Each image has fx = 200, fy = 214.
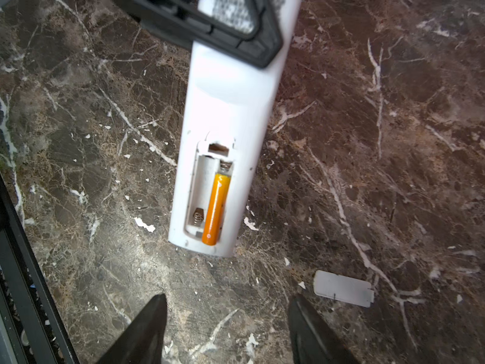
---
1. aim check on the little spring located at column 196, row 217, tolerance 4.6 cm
Yes
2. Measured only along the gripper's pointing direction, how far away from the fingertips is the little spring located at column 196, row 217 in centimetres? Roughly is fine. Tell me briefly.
Approx. 5 cm.
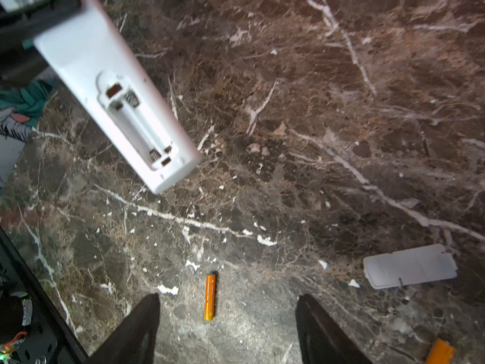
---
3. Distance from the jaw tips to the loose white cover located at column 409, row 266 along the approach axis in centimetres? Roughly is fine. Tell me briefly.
Something like 6 cm.
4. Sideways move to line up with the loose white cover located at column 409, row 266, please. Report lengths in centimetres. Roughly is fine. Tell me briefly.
Something like 16 cm right.
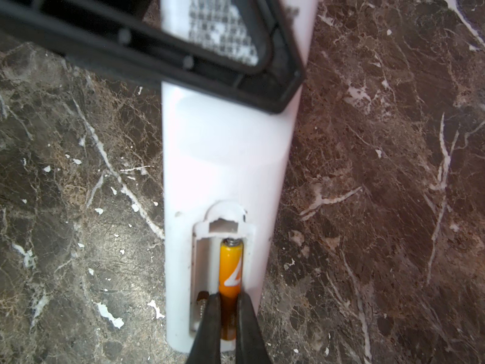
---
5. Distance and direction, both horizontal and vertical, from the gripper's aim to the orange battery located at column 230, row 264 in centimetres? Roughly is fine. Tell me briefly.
The move is 0 cm right and 2 cm up.
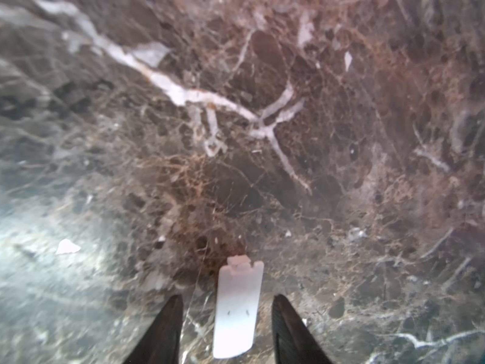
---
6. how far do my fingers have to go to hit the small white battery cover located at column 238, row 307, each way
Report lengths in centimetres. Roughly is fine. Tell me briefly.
Move 1 cm right, 2 cm down and 1 cm forward.
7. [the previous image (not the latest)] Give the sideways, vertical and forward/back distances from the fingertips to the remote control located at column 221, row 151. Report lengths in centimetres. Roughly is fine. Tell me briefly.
I'd say 0 cm left, 7 cm up and 0 cm forward.
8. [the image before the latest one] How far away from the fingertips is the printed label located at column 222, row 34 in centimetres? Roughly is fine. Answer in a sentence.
The fingertips are 10 cm from the printed label located at column 222, row 34.
